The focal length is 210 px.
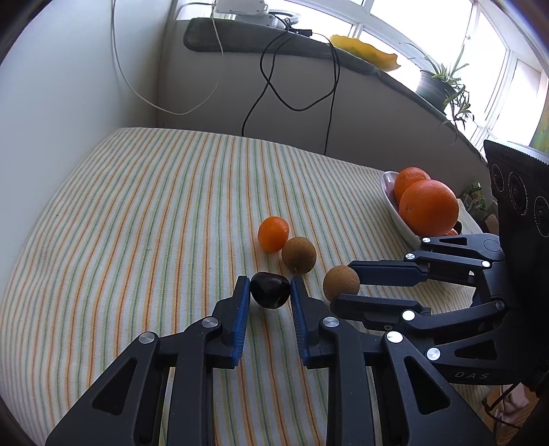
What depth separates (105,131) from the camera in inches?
8.29

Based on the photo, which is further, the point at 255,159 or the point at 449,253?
the point at 255,159

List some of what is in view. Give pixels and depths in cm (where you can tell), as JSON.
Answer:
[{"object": "yellow dish", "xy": [364, 51]}, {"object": "dark plum", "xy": [269, 290], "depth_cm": 11.7}, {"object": "potted plant", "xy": [436, 86]}, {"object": "striped cloth", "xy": [137, 206], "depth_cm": 15.4}, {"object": "white bowl", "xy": [395, 213], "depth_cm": 19.4}, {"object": "small mandarin", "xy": [273, 234], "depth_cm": 15.5}]

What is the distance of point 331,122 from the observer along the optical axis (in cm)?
45.5

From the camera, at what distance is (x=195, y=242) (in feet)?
0.49

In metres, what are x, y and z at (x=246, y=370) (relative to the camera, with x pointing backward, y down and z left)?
(-0.099, 0.082, 0.013)

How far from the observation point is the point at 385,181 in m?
0.25

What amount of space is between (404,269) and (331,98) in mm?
437

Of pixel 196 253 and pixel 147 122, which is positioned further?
pixel 147 122

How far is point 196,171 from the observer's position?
0.20 metres

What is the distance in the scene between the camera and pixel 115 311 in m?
0.10

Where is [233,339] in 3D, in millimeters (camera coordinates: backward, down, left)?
(-73, 44, 14)

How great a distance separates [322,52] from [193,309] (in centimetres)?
49.2

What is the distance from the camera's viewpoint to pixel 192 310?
115 millimetres

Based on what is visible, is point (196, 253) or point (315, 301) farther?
point (196, 253)

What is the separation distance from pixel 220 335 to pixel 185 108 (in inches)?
18.64

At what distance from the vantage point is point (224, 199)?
188 mm

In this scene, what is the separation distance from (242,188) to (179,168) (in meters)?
0.07
